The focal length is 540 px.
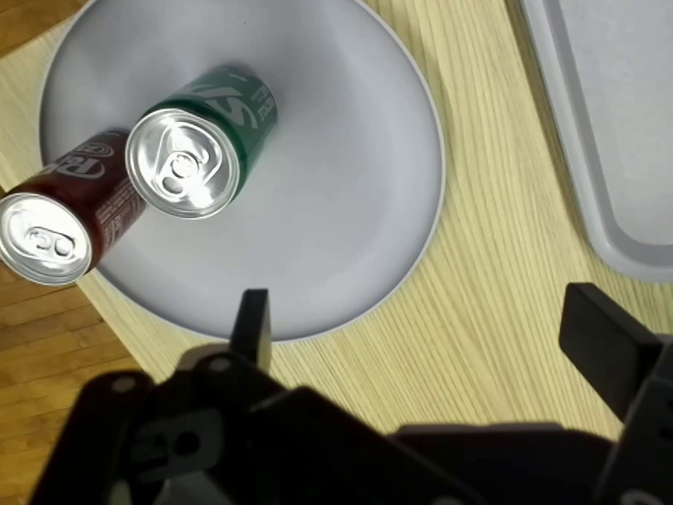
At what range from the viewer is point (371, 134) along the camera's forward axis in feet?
1.128

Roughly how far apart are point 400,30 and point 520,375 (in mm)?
276

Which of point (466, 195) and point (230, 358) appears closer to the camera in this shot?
point (230, 358)

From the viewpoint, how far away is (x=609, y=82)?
0.321 metres

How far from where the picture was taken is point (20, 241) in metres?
0.277

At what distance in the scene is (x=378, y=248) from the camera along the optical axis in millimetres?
380

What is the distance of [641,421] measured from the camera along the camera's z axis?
0.286ft

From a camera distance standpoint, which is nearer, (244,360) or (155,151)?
(244,360)

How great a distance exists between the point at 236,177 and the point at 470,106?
16.4cm

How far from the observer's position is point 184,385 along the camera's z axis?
10.9 cm

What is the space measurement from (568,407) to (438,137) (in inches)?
10.20

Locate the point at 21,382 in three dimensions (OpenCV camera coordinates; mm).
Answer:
(-872, 360, 1472)

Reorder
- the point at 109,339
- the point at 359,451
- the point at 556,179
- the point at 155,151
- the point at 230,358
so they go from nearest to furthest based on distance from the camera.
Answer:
the point at 359,451 < the point at 230,358 < the point at 155,151 < the point at 556,179 < the point at 109,339

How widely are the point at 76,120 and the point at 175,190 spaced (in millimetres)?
141

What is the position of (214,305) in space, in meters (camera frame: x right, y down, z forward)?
(-0.093, 0.040, 0.410)

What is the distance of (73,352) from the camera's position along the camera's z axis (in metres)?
1.411

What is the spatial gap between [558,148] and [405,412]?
0.804 feet

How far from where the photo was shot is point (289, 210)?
37.2 cm

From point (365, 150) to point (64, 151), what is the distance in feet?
0.656

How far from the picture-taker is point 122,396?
0.330 ft

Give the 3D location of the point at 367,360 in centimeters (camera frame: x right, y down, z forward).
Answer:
(2.5, 8.6, 43.6)

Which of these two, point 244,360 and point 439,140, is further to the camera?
point 439,140

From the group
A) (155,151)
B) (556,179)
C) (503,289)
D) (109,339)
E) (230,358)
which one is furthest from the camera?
(109,339)
